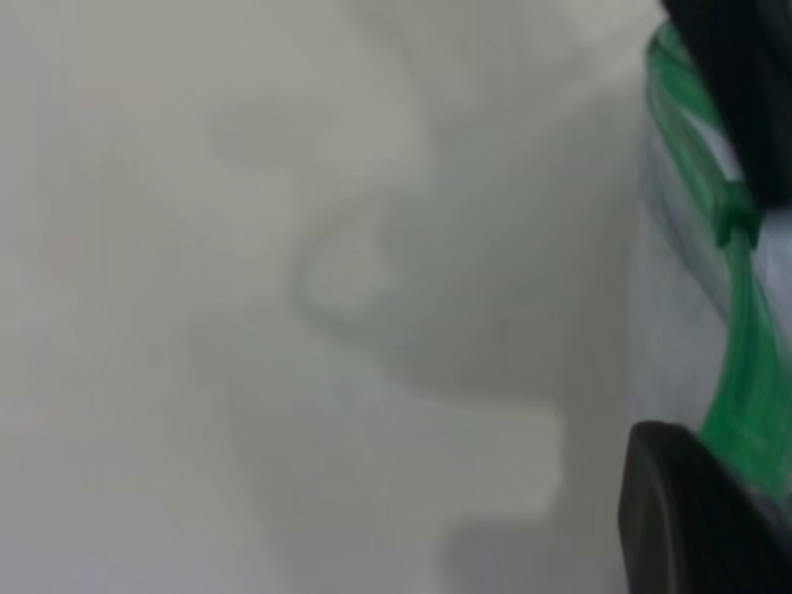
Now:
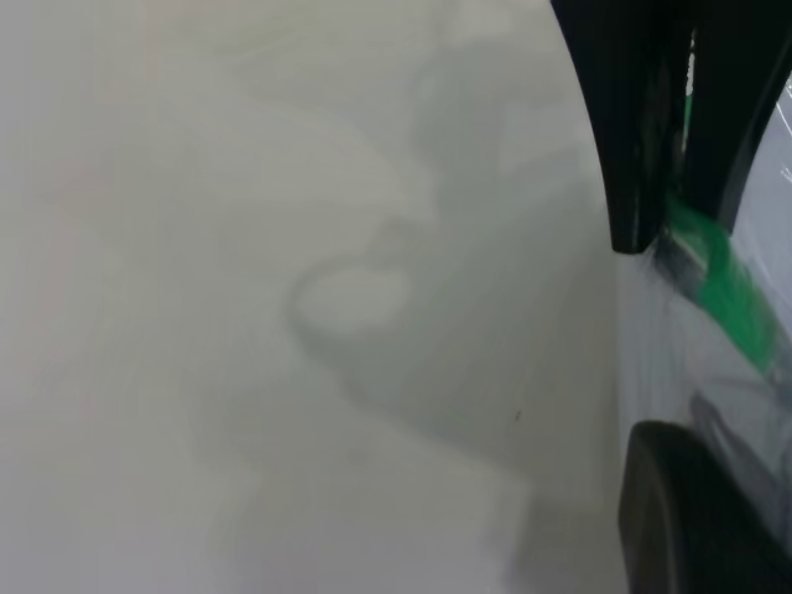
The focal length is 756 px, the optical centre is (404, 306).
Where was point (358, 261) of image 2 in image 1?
[301, 185]
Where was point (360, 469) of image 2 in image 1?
[337, 409]
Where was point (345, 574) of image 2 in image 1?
[338, 519]
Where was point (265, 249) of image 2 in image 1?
[199, 187]
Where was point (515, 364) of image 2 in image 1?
[484, 272]
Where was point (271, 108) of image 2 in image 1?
[178, 24]
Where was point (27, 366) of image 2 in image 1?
out of view
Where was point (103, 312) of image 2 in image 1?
[41, 284]
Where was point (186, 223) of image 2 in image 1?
[109, 172]
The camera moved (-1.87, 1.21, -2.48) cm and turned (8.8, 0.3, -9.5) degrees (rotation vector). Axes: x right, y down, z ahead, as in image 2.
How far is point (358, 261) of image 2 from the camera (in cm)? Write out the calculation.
Match in image 1: (301, 185)
Lens distortion: small
Without the rotation = (301, 185) rotated by (-8.8, -0.3, 9.5) degrees = (310, 286)
Parallax in x = 310 − 358 = -48 px
Pixels from centre = 310 − 404 = -94 px
Depth = (focal length × move right − pixels from centre × move ahead) ÷ parallax = (756 × (-1.87) − (-94) × (-2.48)) ÷ (-48) = (-1413.72 − 233.12) ÷ (-48) = -1646.84 ÷ (-48) = 34.3 cm
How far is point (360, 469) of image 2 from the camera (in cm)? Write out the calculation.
Match in image 1: (337, 409)
Lens distortion: small
Without the rotation = (337, 409) rotated by (-8.8, -0.3, 9.5) degrees = (304, 517)
Parallax in x = 304 − 360 = -56 px
Pixels from centre = 304 − 404 = -100 px
Depth = (focal length × move right − pixels from centre × move ahead) ÷ parallax = (756 × (-1.87) − (-100) × (-2.48)) ÷ (-56) = (-1413.72 − 248) ÷ (-56) = -1661.72 ÷ (-56) = 29.7 cm
